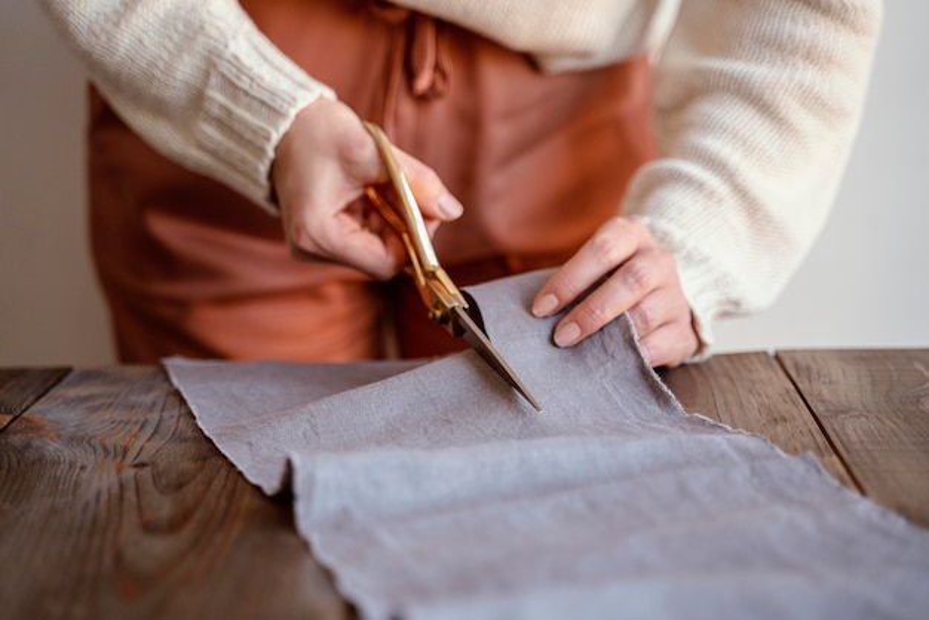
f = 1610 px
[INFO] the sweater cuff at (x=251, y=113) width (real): 3.3 inches
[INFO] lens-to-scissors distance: 32.7 inches
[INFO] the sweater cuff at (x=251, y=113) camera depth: 35.6 inches
